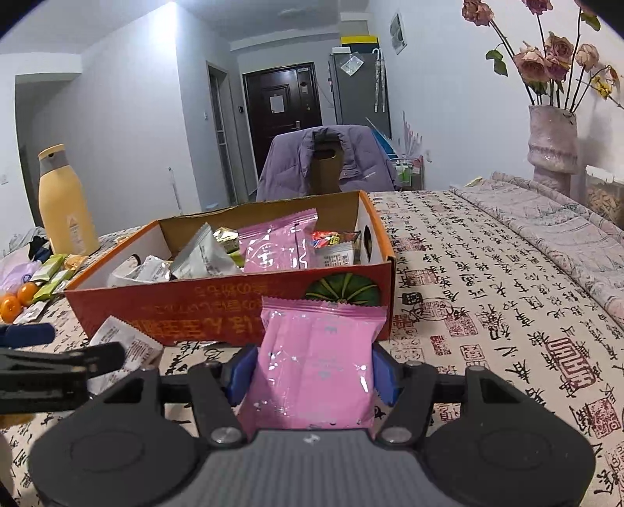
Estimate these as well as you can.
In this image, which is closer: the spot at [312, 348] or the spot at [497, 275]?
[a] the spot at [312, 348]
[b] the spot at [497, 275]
a

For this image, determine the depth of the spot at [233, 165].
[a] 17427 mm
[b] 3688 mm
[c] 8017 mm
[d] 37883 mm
b

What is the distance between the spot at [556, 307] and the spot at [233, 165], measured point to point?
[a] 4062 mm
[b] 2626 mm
a

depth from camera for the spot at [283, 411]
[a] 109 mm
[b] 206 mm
a

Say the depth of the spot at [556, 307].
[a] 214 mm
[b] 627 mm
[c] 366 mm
a

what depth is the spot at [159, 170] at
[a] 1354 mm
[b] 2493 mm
b

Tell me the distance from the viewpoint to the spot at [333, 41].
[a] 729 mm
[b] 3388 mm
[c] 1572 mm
b

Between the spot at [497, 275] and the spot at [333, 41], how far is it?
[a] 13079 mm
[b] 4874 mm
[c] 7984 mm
b

